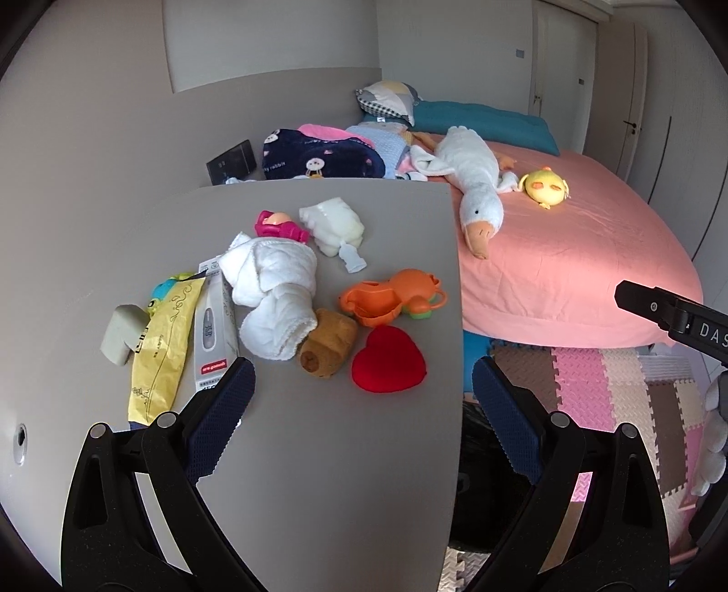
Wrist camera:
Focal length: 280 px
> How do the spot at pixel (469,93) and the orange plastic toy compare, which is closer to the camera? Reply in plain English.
The orange plastic toy is closer to the camera.
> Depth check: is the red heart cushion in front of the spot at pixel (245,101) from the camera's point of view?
Yes.
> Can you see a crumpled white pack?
Yes.
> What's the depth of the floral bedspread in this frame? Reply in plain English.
There isn't a floral bedspread in this view.
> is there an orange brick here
No.
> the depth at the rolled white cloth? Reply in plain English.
Close to 18.9 centimeters.
